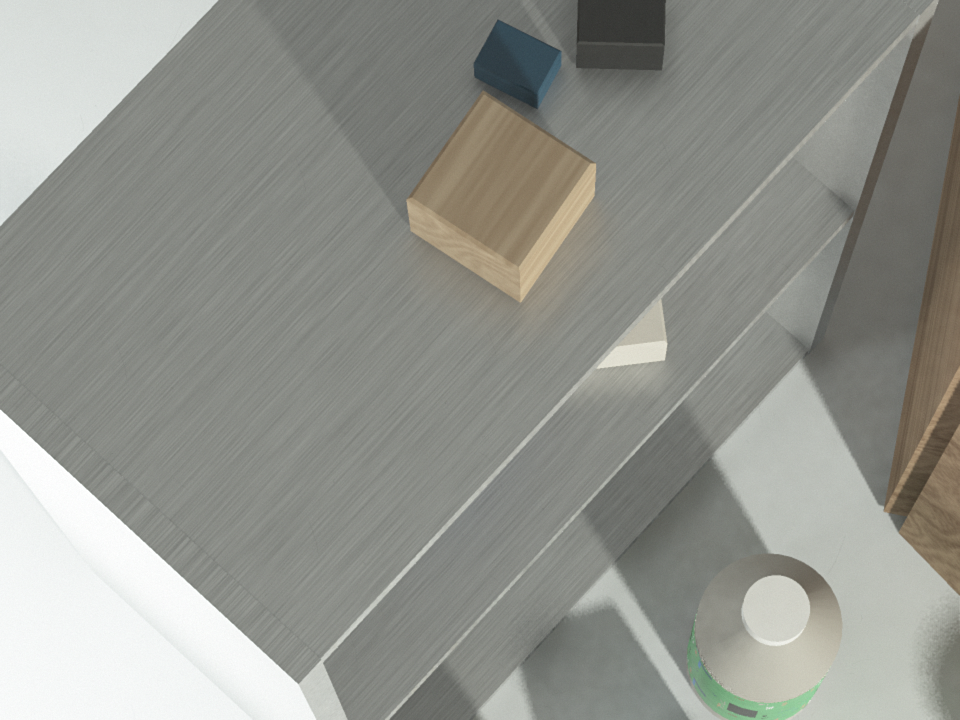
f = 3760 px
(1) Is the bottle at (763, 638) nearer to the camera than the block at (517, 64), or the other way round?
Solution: the block
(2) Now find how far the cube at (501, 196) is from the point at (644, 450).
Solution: around 0.61 m
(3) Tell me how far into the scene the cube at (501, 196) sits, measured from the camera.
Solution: around 1.27 m
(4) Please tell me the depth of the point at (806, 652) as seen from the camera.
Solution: around 1.71 m
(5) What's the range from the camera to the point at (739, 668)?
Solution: around 1.72 m
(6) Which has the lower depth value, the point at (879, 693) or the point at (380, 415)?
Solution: the point at (380, 415)
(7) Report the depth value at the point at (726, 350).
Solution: around 1.59 m
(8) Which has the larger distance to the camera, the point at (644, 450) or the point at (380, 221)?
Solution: the point at (644, 450)
